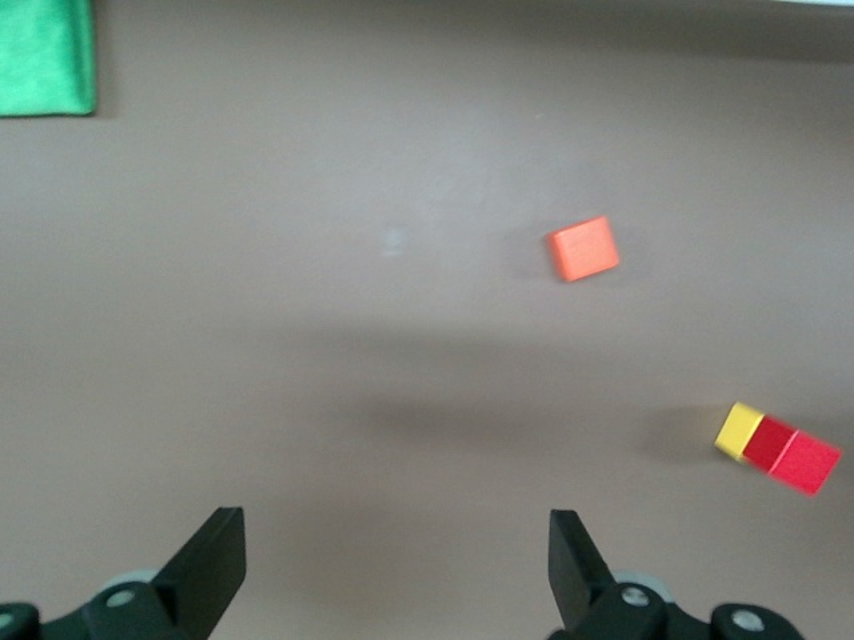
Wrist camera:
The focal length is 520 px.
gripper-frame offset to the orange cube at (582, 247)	Right: 15.5 cm, up: 10.8 cm, forward: 34.3 cm
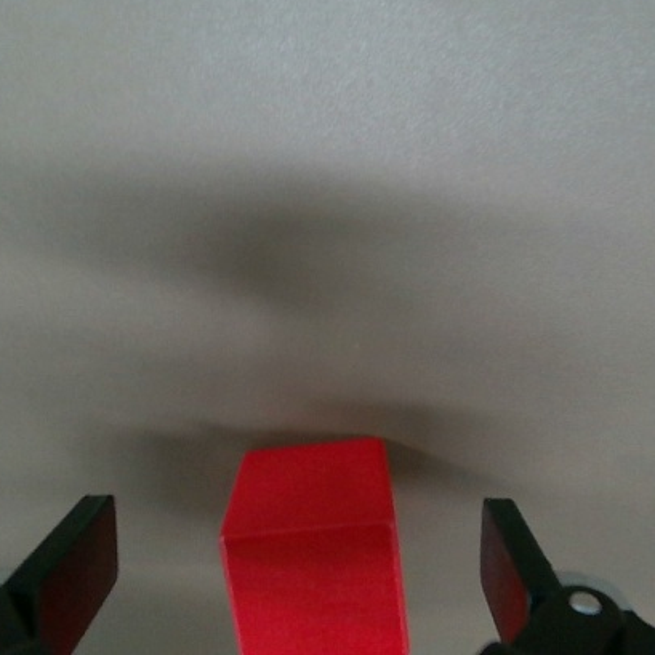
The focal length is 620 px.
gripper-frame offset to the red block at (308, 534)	Right: 0.2 cm, down: 0.8 cm, forward: 0.3 cm
